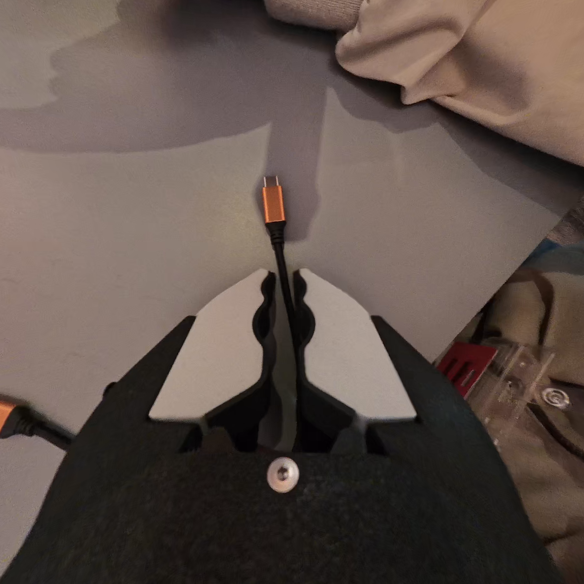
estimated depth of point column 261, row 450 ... 13 centimeters
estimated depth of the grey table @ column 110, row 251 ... 14 centimeters
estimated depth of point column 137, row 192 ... 15 centimeters
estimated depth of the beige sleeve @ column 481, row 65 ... 14 centimeters
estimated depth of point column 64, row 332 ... 13 centimeters
